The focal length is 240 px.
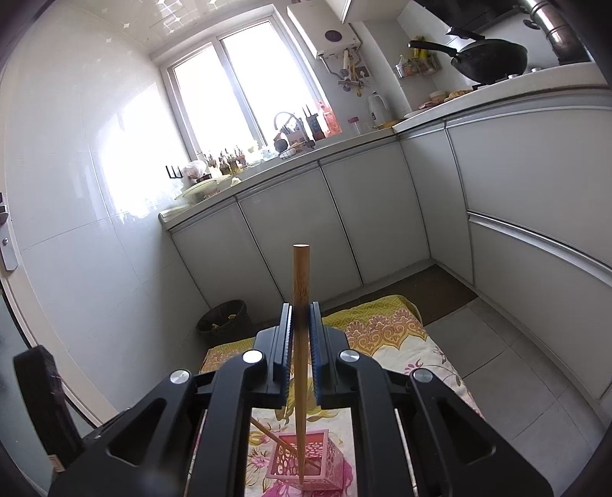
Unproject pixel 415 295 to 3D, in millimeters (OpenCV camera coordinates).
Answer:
(550, 205, 1032)

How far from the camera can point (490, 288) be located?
0.645m

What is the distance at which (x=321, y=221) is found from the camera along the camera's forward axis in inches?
41.52

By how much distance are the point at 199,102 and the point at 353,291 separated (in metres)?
1.767

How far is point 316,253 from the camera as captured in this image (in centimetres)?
110.1

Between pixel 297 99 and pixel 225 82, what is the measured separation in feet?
1.961

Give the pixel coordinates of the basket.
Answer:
[291, 463]

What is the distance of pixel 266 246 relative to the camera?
1085mm

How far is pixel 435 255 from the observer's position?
1.071 metres

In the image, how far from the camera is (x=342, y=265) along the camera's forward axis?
3.693ft

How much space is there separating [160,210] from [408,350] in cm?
119.8

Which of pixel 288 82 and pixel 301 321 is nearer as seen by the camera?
pixel 301 321

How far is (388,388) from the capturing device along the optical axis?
6.2cm

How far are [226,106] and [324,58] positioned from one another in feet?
2.635

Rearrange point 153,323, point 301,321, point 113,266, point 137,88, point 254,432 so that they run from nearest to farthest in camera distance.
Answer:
point 301,321
point 254,432
point 113,266
point 153,323
point 137,88

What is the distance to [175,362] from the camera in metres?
0.753

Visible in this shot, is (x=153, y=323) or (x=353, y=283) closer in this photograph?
(x=153, y=323)

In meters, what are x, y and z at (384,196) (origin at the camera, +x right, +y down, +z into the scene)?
(0.381, -0.261, 1.026)
